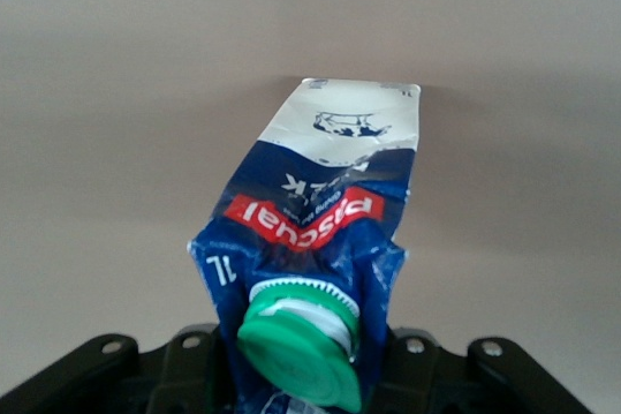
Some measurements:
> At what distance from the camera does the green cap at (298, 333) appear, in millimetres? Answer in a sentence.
From the viewpoint of this photo, the green cap at (298, 333) is 101 mm away.
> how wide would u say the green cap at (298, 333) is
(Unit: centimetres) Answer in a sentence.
For the green cap at (298, 333), the width is 2.7 cm.
